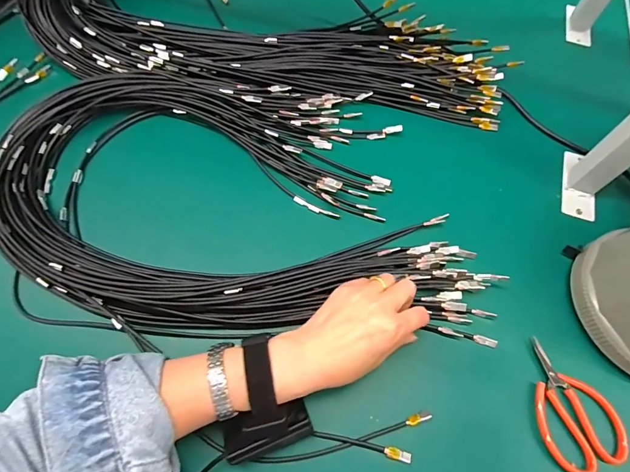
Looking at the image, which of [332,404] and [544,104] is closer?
[332,404]

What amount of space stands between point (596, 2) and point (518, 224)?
42.2cm

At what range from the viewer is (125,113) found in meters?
0.496

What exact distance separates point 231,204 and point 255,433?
1.150 feet

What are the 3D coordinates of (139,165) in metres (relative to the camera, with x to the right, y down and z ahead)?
(-0.225, -0.092, 0.492)

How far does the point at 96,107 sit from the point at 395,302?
44.5 cm

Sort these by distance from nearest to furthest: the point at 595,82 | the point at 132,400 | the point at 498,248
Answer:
the point at 132,400, the point at 498,248, the point at 595,82

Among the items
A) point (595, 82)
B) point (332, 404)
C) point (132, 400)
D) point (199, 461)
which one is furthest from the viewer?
point (595, 82)

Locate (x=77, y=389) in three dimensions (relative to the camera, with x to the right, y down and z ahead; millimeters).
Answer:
(-166, 108, 274)

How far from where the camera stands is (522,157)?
1.558 ft

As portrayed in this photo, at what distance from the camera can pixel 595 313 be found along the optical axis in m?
0.352

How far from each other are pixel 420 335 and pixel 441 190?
182mm

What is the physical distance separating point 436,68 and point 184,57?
0.339 meters

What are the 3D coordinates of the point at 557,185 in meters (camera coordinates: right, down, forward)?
(0.308, -0.065, 0.455)

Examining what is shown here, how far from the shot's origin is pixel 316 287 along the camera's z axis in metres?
0.378

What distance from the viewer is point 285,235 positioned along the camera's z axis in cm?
59.4

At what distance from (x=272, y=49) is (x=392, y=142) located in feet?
0.702

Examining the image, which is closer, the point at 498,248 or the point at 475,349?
the point at 475,349

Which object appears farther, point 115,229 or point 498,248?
point 115,229

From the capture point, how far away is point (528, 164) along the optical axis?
1.541ft

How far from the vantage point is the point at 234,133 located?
48.2 centimetres

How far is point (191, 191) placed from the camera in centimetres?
53.9

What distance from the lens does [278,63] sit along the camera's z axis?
1.671 feet
